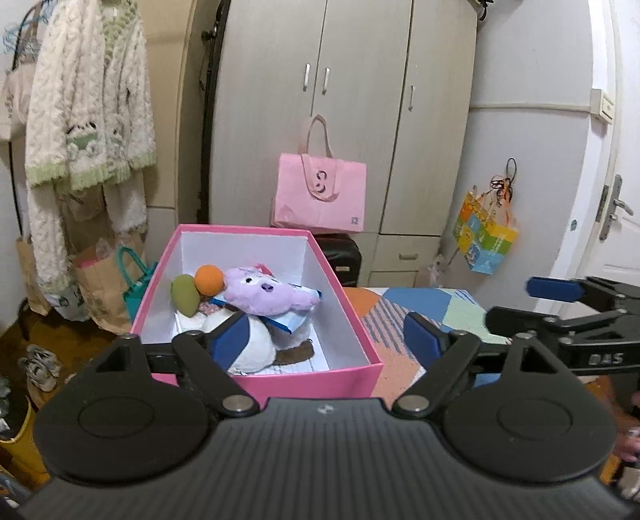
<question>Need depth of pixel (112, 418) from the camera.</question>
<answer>45 millimetres</answer>
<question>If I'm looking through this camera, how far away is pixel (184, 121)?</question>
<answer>1046 millimetres</answer>
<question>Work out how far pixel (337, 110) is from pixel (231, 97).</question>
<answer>387 millimetres</answer>
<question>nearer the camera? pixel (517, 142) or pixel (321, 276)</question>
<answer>Pixel (321, 276)</answer>
